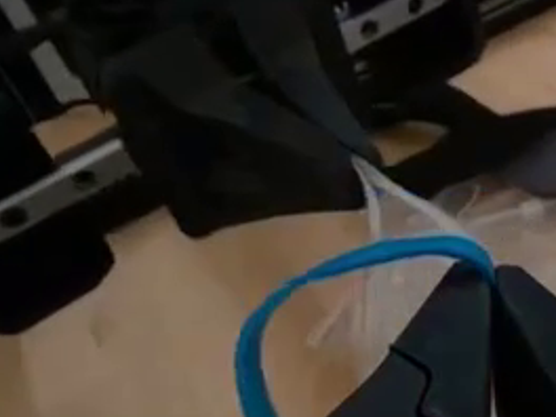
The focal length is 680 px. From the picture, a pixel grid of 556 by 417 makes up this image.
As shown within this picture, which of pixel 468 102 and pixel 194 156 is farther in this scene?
pixel 468 102

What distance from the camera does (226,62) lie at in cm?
21.0

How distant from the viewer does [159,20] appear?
0.723ft

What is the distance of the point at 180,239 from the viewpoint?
506 mm

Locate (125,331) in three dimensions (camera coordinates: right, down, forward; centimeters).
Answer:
(-9.3, 7.7, 46.1)

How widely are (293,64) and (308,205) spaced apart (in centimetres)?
4.0

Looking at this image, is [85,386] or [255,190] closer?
[255,190]

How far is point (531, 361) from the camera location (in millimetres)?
71

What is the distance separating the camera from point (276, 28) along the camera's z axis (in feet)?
0.65

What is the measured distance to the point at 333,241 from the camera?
0.46 m

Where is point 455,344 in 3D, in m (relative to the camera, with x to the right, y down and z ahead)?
(0.020, 0.015, 0.074)

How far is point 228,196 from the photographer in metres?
0.21

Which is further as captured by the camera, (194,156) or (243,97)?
(194,156)

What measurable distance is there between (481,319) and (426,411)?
23mm

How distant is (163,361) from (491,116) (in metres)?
0.25

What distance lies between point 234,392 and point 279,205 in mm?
238

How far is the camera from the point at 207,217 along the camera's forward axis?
0.705 feet

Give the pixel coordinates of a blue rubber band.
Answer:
[287, 348]
